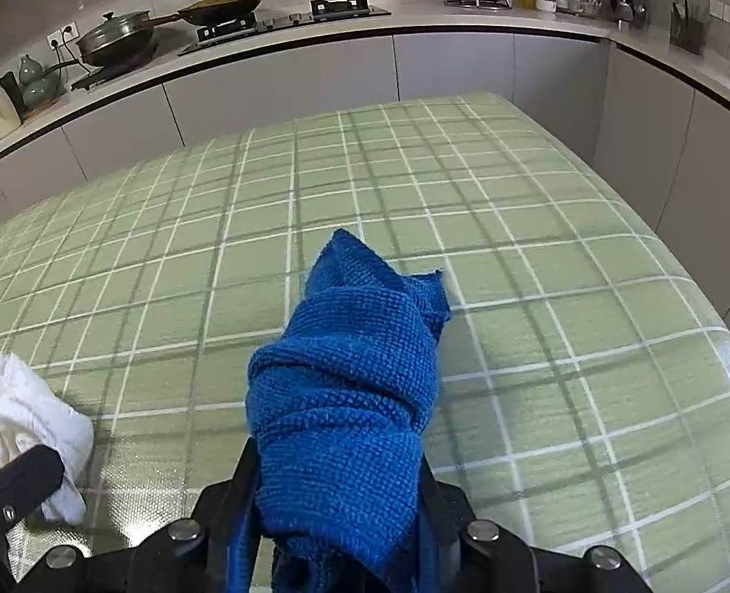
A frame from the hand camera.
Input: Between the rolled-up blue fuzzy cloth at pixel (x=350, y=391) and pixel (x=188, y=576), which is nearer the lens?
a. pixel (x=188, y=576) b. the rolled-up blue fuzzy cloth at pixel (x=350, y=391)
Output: a
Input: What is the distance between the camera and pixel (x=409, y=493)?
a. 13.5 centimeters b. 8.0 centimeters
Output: b
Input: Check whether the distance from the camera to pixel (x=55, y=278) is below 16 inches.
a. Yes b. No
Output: a
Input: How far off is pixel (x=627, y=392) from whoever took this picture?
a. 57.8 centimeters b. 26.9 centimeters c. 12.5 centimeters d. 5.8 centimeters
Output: c
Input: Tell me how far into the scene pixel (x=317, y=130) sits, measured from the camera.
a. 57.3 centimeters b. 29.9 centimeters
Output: b
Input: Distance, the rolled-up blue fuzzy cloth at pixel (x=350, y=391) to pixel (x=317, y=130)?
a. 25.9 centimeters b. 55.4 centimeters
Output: a
